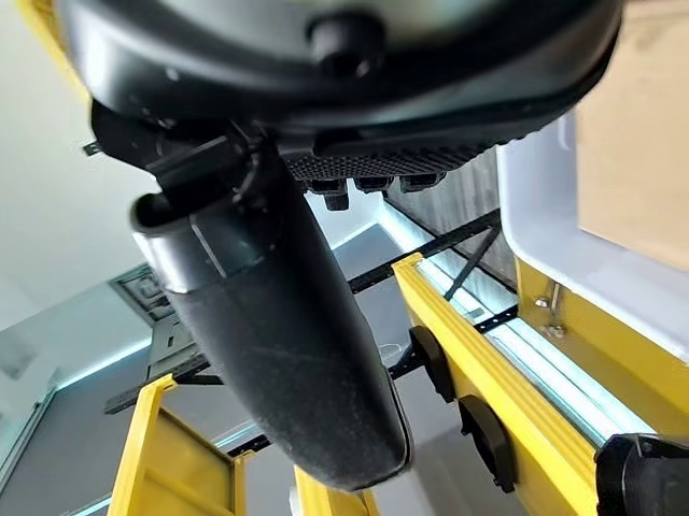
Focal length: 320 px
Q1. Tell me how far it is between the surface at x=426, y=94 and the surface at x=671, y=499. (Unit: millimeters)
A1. Around 210 millimeters.

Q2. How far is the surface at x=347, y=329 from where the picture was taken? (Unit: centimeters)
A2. Maybe 7.1 centimeters.

